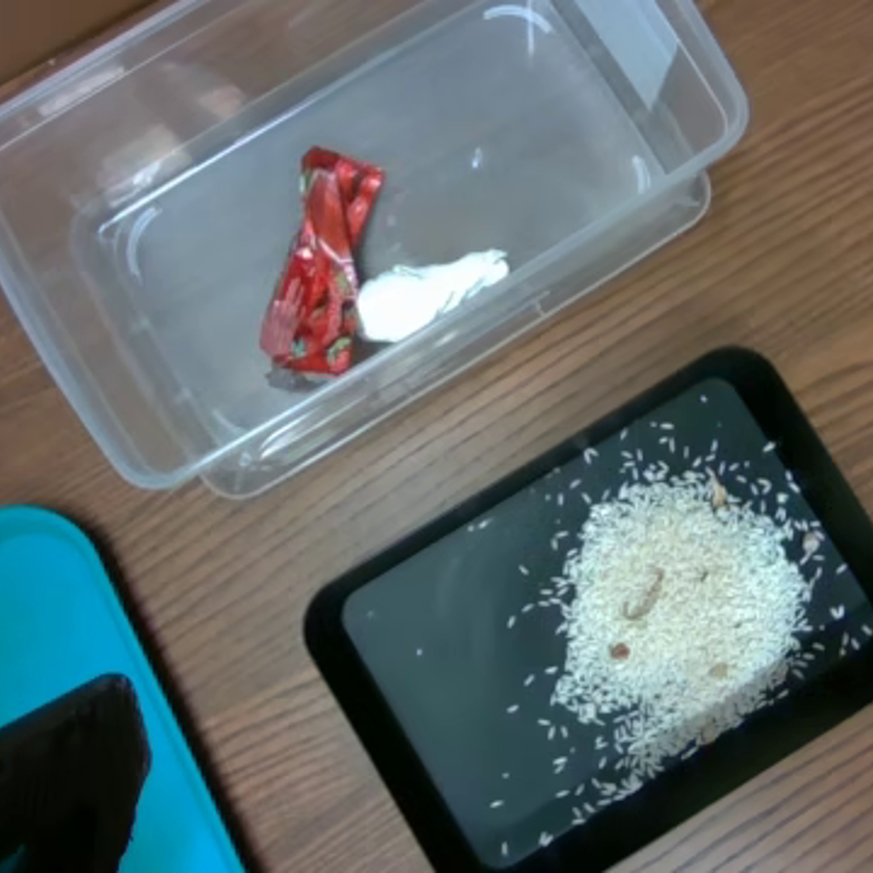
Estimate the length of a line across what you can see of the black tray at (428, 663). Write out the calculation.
Physical size: about 28.4 cm
Edges: (383, 778), (850, 491)
Size in the image = sqrt((850 - 383)^2 + (778 - 491)^2) = 548 px
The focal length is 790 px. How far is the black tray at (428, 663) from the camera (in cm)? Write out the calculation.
Depth = focal length * physical size / size in the image = 790 * 28.4 / 548 = 40.9 cm
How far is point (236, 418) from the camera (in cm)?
42.9
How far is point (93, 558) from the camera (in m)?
0.413
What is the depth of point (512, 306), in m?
0.430
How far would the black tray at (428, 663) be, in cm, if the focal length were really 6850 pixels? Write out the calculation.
Depth = focal length * physical size / size in the image = 6850 * 28.4 / 548 = 355.0 cm
